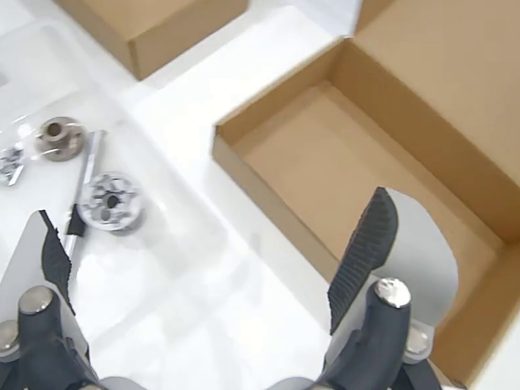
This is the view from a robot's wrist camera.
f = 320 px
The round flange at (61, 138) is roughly 54 millimetres across.
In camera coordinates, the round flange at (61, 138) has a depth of 343 millimetres.
